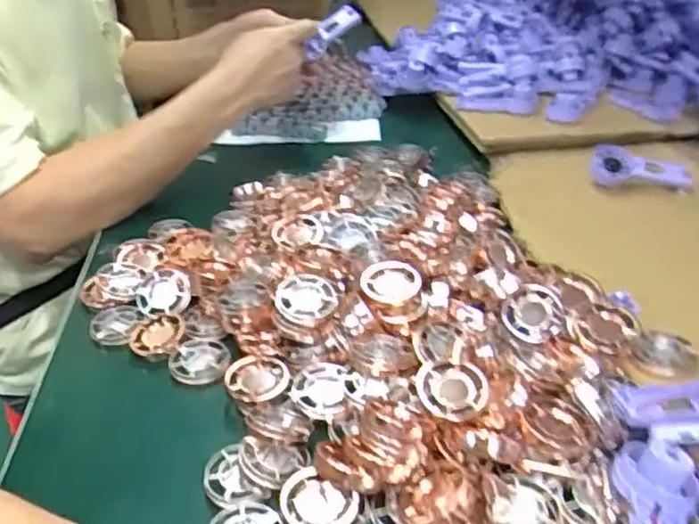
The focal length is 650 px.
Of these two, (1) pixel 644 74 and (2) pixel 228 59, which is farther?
(1) pixel 644 74

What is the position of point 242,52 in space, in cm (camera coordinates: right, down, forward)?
(-10.8, -21.3, 66.3)

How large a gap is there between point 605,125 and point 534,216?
20.6 cm

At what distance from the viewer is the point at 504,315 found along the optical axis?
1.453 ft

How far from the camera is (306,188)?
0.603 m

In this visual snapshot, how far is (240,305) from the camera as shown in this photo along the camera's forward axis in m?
0.443

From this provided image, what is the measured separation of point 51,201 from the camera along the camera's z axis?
23.07 inches

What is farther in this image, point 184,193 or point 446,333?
point 184,193

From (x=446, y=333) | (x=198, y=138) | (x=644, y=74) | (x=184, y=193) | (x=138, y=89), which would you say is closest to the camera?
(x=446, y=333)

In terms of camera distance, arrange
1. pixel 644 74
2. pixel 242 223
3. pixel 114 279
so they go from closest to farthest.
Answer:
pixel 114 279
pixel 242 223
pixel 644 74

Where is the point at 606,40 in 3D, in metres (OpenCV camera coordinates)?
(0.316, -0.272, 0.804)

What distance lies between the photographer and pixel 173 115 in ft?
2.022

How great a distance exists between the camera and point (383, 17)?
134.3cm

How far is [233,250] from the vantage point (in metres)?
0.520

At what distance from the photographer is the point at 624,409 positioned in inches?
14.01

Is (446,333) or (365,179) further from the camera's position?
(365,179)

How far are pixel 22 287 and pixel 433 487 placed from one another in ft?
1.838

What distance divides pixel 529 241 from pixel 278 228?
21.6 cm

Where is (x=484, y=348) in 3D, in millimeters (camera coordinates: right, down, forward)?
(82, 53, 399)

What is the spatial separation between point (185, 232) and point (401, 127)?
37.6 cm

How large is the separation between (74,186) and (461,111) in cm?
43.5

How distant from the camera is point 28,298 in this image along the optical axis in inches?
28.46

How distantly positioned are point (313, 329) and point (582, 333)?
0.174m
